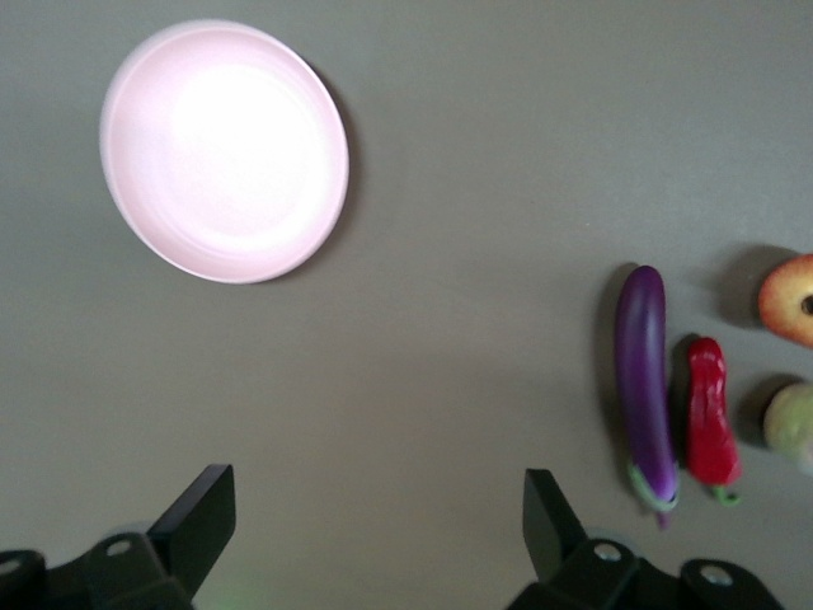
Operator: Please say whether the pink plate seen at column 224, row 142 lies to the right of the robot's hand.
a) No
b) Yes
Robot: a
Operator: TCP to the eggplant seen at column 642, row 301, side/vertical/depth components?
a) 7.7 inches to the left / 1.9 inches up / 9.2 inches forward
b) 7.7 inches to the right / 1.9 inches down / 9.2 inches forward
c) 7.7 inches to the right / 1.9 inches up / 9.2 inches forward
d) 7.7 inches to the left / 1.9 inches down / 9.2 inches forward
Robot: c
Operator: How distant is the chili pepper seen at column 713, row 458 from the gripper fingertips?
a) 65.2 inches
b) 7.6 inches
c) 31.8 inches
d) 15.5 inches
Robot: d
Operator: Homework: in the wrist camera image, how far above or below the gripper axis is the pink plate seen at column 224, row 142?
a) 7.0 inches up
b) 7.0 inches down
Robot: a
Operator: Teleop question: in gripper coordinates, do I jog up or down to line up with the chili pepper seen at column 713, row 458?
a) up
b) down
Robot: b
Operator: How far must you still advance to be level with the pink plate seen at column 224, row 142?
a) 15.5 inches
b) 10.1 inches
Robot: b
